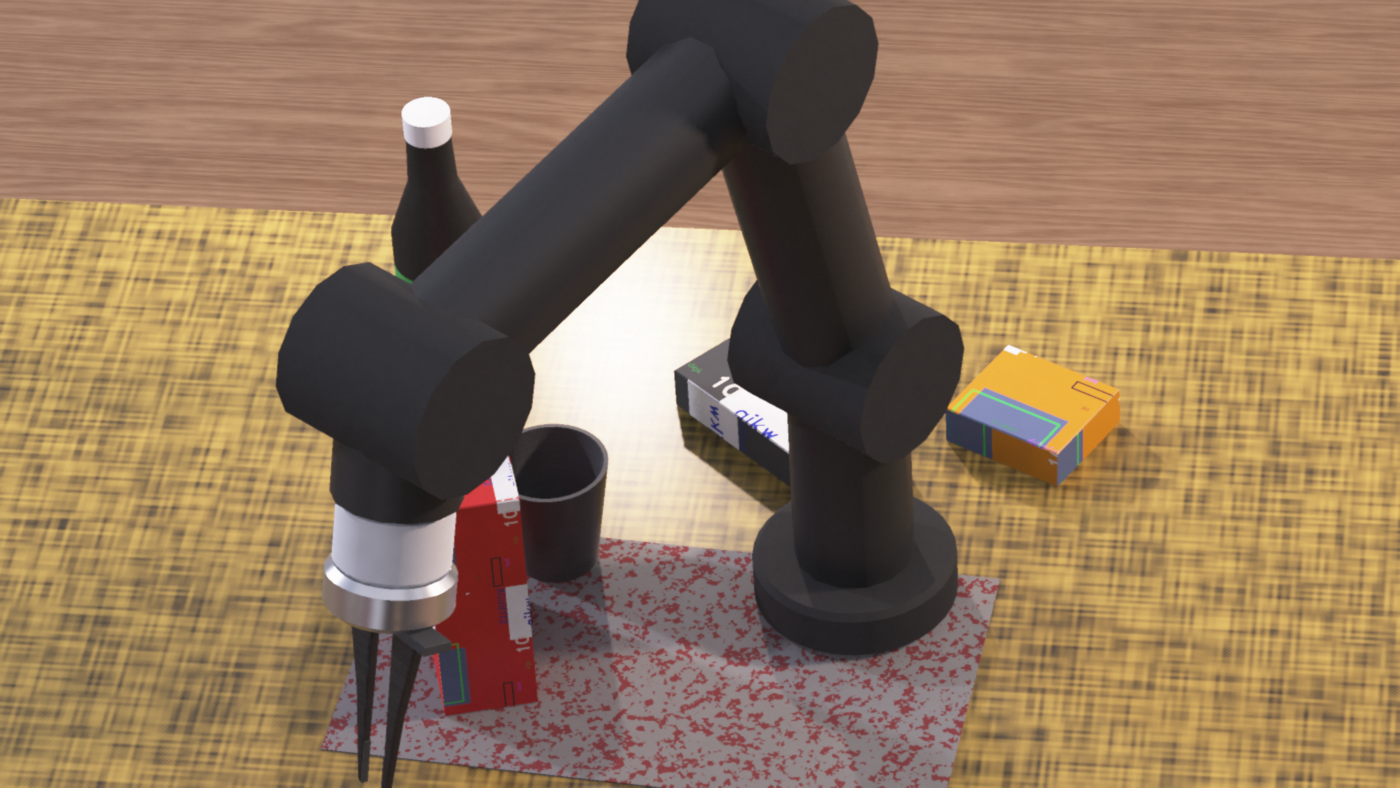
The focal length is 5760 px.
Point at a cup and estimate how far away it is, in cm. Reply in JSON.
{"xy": [560, 499], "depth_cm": 355.5}
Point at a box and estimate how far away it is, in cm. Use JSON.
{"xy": [1032, 415], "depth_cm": 366.9}
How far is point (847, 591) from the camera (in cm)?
354.0
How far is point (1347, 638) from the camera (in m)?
3.539
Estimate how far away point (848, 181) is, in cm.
332.4
